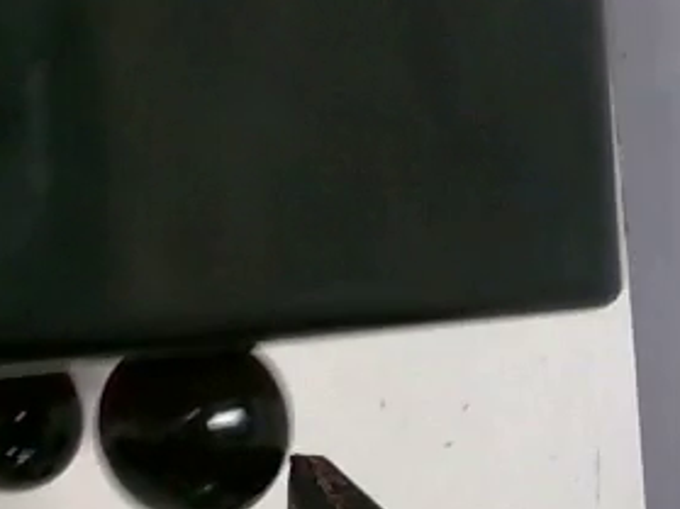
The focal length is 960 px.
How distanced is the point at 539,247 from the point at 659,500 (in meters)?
0.53

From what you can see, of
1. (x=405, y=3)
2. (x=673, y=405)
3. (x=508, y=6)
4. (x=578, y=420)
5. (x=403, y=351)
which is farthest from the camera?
(x=673, y=405)

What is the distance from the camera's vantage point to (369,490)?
41.3 centimetres

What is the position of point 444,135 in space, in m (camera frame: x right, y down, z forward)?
(0.015, -0.017, 0.147)

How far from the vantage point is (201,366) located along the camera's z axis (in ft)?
0.47

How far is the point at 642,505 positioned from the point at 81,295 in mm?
565

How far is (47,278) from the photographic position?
9.5 cm

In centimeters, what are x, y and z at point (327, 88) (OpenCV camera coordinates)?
(-0.2, -2.1, 12.9)

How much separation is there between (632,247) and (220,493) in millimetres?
548

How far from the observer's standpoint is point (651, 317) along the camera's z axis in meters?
0.64

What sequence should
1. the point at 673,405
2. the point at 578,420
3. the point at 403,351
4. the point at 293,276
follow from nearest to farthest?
the point at 293,276, the point at 403,351, the point at 578,420, the point at 673,405

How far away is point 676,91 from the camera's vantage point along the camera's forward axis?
0.63m

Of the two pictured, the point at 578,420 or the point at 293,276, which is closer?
the point at 293,276

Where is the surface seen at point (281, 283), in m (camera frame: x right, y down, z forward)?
(-0.007, 0.004, 0.119)

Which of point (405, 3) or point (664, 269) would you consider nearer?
point (405, 3)

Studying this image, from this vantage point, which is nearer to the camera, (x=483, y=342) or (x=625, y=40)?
(x=483, y=342)

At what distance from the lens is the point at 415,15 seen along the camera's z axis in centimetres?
14.4

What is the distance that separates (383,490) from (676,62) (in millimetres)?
353

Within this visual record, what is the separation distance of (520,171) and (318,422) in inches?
9.65

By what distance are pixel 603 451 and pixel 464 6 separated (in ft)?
1.51

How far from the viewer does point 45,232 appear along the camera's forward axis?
0.10m

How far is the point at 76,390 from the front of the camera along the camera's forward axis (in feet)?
0.61

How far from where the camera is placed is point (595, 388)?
1.862 ft
